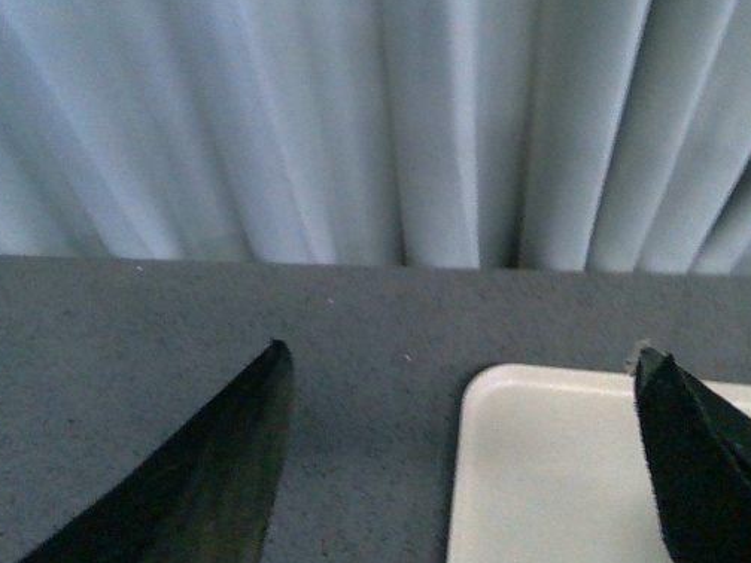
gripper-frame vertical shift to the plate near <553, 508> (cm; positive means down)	22
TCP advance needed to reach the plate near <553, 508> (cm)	13
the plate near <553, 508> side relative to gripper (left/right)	right
